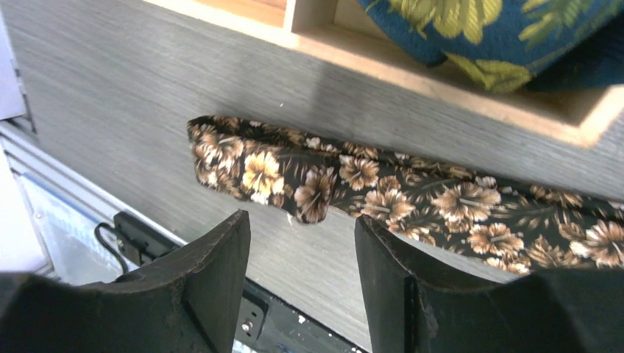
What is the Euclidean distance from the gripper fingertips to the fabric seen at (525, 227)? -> around 11.0 cm
